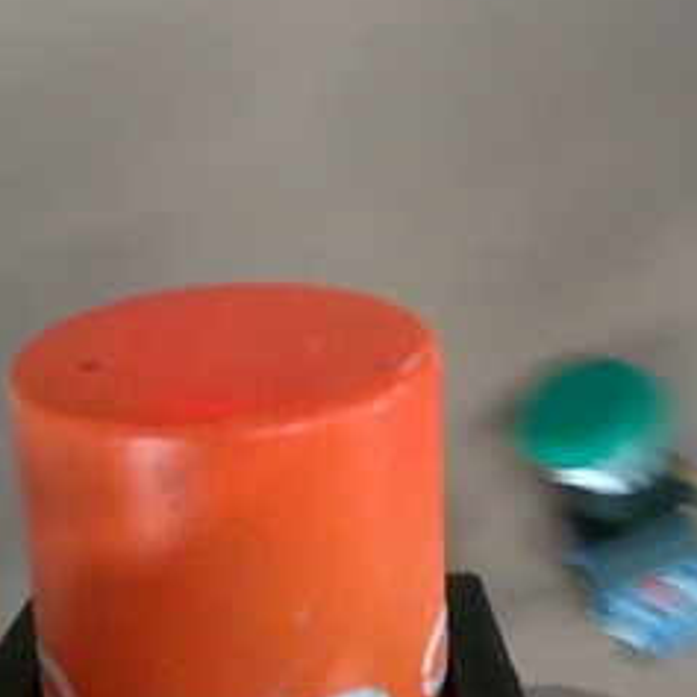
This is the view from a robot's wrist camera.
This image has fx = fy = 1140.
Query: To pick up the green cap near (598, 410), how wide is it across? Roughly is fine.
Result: 4 cm.
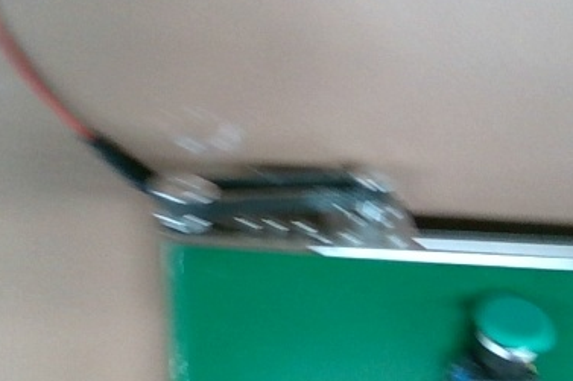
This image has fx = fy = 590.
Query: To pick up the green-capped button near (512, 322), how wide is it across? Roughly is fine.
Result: 3 cm.
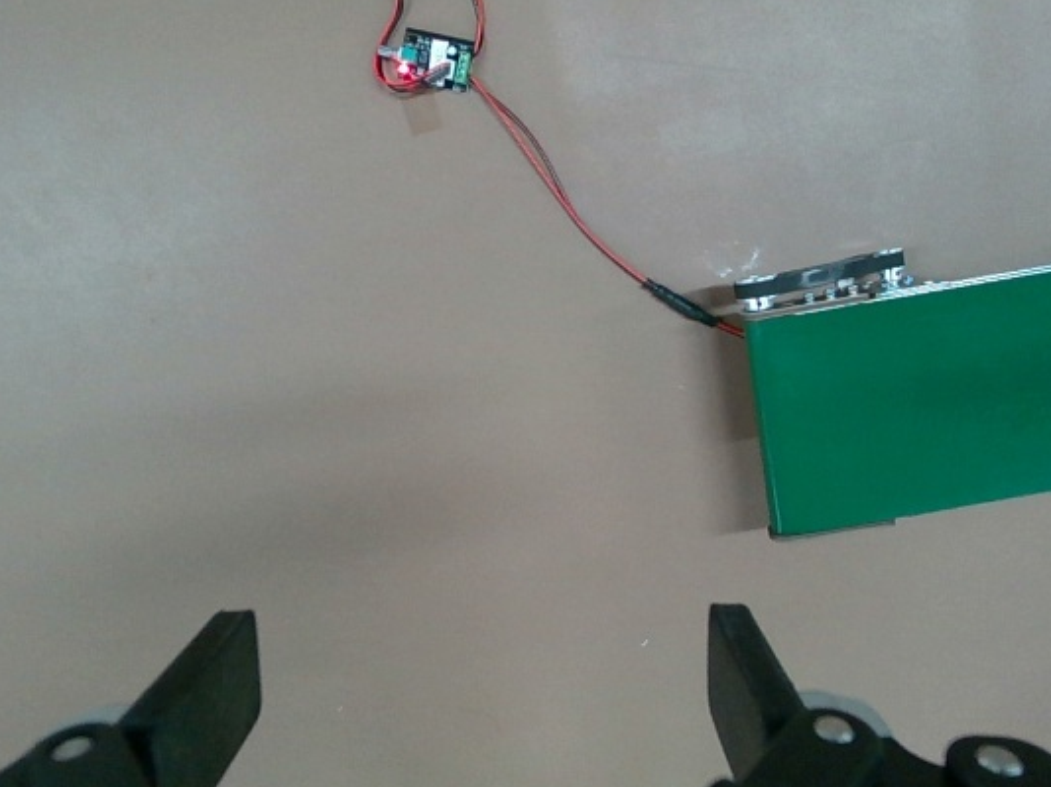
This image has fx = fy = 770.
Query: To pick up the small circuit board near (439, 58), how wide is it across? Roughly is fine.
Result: 3 cm.
